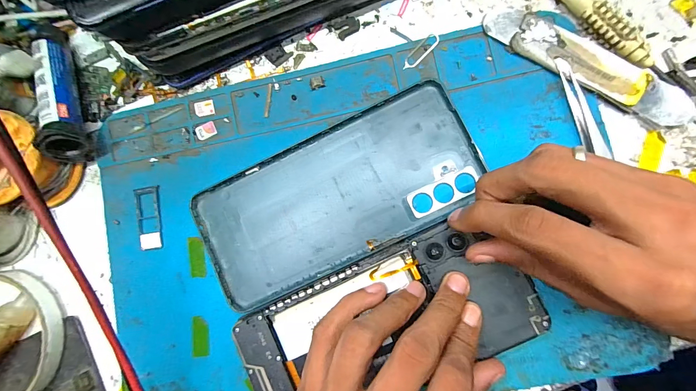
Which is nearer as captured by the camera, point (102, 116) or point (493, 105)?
point (493, 105)

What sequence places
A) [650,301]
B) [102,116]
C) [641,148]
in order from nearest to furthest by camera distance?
[650,301]
[641,148]
[102,116]

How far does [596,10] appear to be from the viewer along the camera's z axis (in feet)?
0.539

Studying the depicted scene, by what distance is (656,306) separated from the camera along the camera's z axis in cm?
10.1

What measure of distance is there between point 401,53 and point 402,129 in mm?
46

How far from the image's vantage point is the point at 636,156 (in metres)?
0.168

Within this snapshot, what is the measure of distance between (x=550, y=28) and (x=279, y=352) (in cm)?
23.2

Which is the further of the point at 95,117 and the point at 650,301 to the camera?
the point at 95,117

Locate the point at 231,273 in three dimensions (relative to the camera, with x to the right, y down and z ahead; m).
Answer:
(-0.069, 0.046, 0.182)

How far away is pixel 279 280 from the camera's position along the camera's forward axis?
18.1cm

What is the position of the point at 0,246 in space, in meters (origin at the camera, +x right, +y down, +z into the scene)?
(-0.215, 0.031, 0.191)

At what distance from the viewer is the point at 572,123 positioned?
0.170m

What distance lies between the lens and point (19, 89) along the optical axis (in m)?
0.190

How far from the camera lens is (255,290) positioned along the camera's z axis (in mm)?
180

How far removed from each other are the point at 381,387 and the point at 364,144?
0.121 meters

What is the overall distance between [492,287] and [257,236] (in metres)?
0.134

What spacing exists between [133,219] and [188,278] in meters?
0.051

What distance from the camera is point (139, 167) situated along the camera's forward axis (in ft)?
0.634

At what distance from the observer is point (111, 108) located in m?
0.200

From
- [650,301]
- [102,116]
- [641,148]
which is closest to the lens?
[650,301]

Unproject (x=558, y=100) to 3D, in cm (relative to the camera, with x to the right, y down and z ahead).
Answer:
(11.7, -5.3, 17.2)

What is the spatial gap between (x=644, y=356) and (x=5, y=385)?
36.7 centimetres

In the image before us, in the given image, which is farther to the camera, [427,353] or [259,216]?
[259,216]
